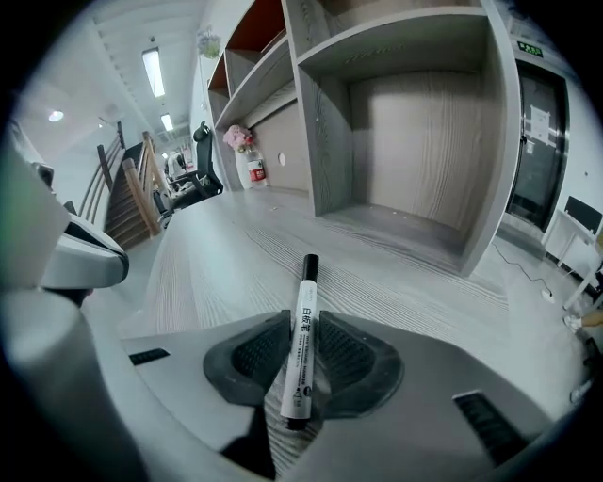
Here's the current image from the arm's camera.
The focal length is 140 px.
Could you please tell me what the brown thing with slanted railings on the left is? It is a staircase.
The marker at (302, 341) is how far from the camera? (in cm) 9.7
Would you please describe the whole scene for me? This is a wide-angle view of an indoor workspace with a wood-grain desk and open shelving, and a gripper in the foreground with a white, black-capped marker between its jaws. Pink flowers in a bottle stand on the desk, with a black office chair and a staircase beyond it on the left. On the right there is a dark-framed door and a white table with a monitor.
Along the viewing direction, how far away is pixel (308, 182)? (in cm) 23.8
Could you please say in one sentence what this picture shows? A robot gripper is positioned at a light wood-grain desk with shelves, in a bright indoor room.
